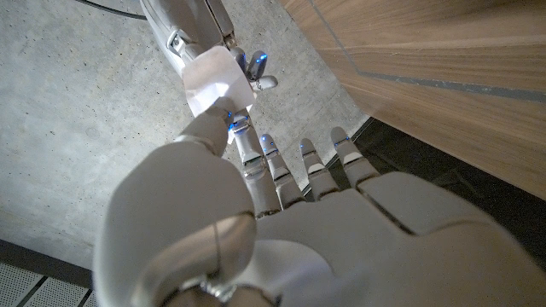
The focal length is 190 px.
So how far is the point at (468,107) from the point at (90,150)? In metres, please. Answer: My estimate is 1.173 m.
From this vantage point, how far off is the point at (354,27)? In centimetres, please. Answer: The point at (354,27) sits about 41.3 cm away.
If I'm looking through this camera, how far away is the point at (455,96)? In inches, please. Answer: That's 12.8 in.
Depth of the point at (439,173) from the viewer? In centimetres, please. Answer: I'd estimate 53.3 cm.
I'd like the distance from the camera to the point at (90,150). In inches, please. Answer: 31.0 in or so.
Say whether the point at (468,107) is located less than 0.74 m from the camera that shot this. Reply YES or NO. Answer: YES
